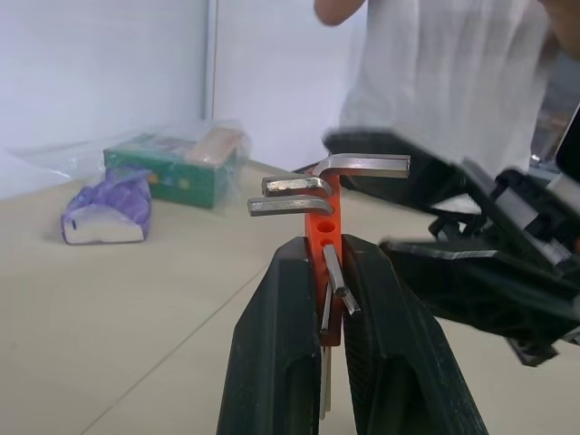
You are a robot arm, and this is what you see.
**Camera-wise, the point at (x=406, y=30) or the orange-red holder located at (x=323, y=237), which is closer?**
Going with the orange-red holder located at (x=323, y=237).

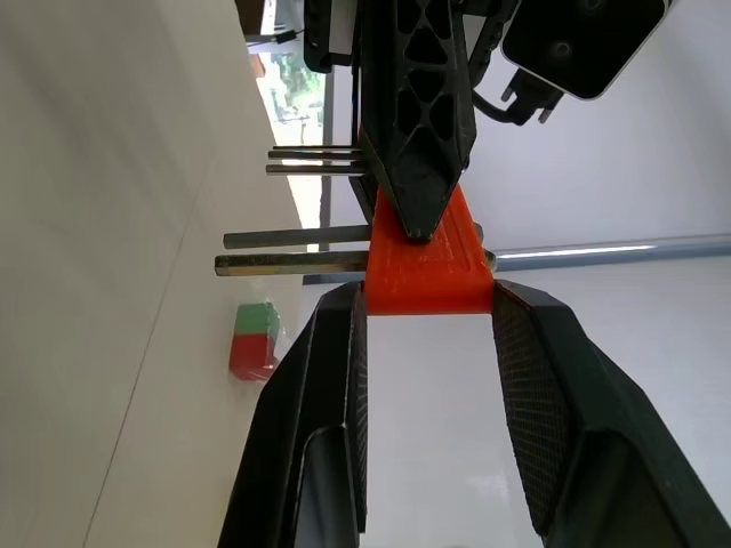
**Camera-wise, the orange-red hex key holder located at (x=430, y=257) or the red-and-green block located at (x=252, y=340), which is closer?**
Going with the orange-red hex key holder.

